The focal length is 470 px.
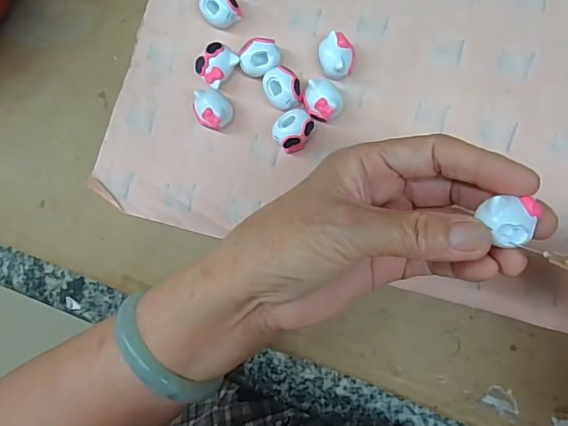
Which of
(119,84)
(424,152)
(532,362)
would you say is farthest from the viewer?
(119,84)

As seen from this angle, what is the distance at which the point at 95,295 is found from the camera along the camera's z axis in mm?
311

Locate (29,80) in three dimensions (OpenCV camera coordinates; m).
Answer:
(-0.176, -0.091, 0.320)

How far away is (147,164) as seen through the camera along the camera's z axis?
30.5 cm

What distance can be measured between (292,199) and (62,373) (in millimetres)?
147

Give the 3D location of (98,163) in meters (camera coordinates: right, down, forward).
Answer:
(-0.123, -0.033, 0.308)

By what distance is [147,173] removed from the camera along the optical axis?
1.001 feet

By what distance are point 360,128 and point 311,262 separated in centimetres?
12.9

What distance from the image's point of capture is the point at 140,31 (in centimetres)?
31.2

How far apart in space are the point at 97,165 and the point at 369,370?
0.217 m

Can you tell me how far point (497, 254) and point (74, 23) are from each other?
0.300m

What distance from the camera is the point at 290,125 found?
11.07 inches

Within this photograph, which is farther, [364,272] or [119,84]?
[119,84]

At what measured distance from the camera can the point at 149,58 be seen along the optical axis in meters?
0.309

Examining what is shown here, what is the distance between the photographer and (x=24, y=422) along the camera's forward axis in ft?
0.787

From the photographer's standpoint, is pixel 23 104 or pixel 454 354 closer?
pixel 454 354

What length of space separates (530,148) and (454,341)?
125 millimetres

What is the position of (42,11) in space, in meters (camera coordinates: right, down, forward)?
(-0.166, -0.138, 0.317)

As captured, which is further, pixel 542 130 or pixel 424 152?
pixel 542 130

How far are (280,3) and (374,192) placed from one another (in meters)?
0.161

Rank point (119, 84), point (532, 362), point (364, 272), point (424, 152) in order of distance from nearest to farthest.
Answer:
point (424, 152), point (364, 272), point (532, 362), point (119, 84)

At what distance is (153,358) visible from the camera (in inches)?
8.80

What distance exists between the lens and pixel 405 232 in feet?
0.621
